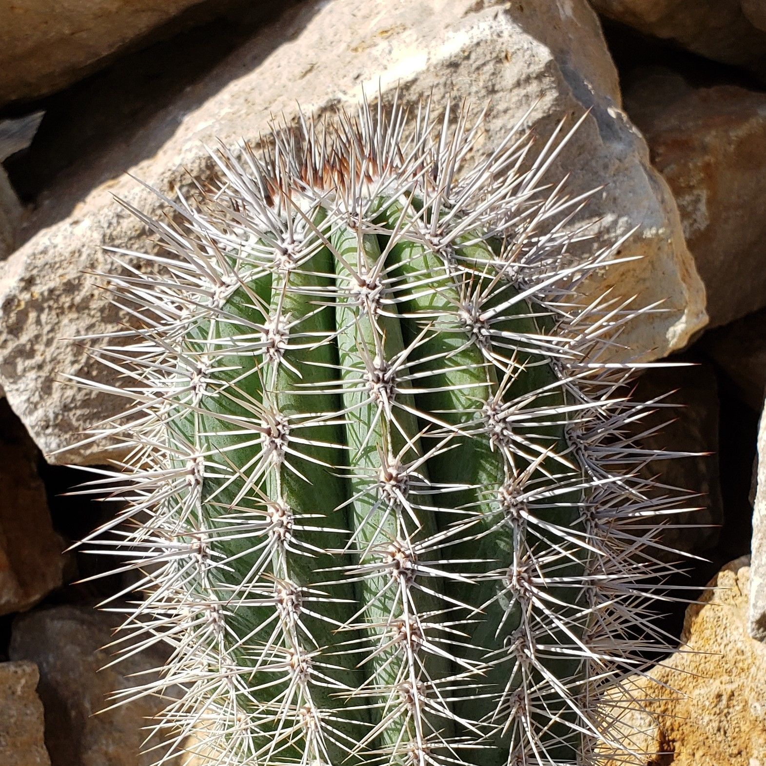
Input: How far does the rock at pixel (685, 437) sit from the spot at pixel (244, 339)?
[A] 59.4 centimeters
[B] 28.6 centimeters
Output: B
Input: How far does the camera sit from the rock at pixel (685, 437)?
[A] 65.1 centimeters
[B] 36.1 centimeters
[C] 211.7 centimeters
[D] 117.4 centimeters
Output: A
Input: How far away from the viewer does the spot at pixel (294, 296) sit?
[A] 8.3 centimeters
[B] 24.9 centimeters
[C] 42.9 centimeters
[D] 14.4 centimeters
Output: C
